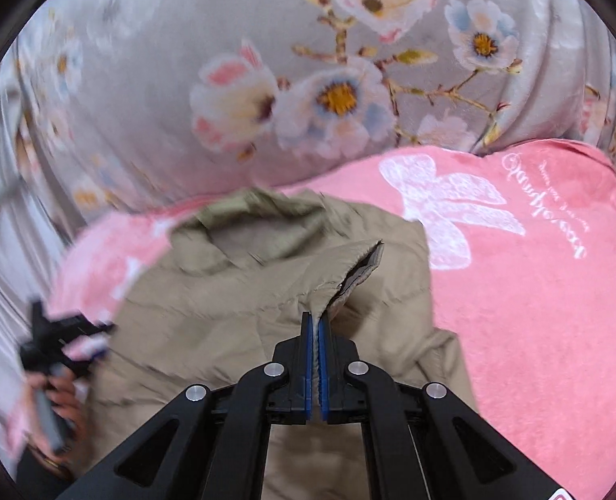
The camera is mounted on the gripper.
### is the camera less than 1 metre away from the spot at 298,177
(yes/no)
Yes.

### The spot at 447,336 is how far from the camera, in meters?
0.177

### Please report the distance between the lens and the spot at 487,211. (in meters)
0.296

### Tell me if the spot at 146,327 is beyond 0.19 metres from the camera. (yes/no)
Yes.

